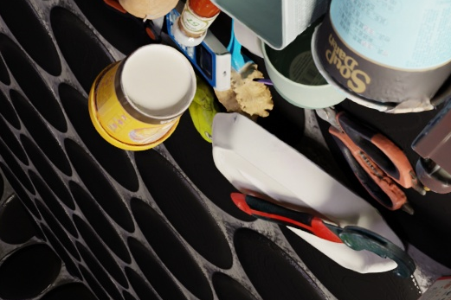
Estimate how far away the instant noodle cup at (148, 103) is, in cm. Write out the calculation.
Opposite edges: (88, 96), (194, 95)
Physical size ~ 12.9 cm
Size in the image = sqrt((194 - 88)**2 + (96 - 95)**2) = 106 px
Focal length ~ 790 px
Depth = focal length * physical size / size in the image = 790 * 12.9 / 106 = 96.1 cm
